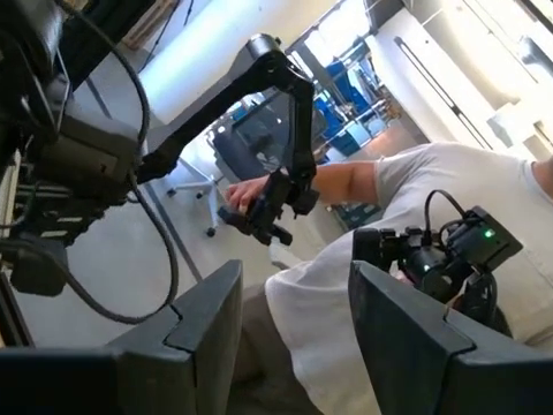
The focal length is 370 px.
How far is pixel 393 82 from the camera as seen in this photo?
14.748 ft

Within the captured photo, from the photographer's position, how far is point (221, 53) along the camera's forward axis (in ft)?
10.180

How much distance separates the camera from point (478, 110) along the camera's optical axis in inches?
164.74

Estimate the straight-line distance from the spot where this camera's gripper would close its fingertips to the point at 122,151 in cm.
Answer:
22.2

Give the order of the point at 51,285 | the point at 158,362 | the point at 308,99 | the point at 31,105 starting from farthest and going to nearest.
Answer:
the point at 308,99 → the point at 51,285 → the point at 31,105 → the point at 158,362

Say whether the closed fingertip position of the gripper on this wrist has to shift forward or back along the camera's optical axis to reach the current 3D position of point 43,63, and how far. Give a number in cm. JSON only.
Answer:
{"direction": "forward", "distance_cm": 10.9}

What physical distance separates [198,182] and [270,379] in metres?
2.153

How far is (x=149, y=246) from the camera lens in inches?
80.97

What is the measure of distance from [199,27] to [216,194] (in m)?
1.424

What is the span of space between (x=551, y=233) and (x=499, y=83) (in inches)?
162.63

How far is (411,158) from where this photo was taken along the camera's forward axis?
70.0 centimetres

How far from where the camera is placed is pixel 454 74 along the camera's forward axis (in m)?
4.294

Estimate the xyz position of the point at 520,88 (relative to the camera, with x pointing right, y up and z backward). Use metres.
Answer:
(2.421, 1.187, -3.799)

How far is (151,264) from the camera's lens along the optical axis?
197.7 cm

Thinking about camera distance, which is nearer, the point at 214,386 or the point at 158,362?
the point at 158,362

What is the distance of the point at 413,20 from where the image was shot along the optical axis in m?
4.437

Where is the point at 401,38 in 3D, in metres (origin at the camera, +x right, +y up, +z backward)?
(1.472, 1.995, -4.470)

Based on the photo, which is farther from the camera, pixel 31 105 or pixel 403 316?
pixel 31 105

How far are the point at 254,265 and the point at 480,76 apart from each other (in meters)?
3.297

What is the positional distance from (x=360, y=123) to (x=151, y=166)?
426.8cm

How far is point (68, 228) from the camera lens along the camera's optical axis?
2.075ft

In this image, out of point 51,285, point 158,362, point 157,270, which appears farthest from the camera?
point 157,270

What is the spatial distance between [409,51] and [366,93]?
2.190 feet

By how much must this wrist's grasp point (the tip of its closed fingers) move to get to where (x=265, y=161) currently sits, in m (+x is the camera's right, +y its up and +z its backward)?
(-0.093, 0.366, -2.737)

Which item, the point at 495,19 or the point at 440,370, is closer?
the point at 440,370

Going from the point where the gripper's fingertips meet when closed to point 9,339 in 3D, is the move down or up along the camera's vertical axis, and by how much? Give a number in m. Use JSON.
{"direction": "down", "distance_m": 0.130}

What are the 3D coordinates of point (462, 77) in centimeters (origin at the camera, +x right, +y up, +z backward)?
(208.7, 145.8, -427.5)
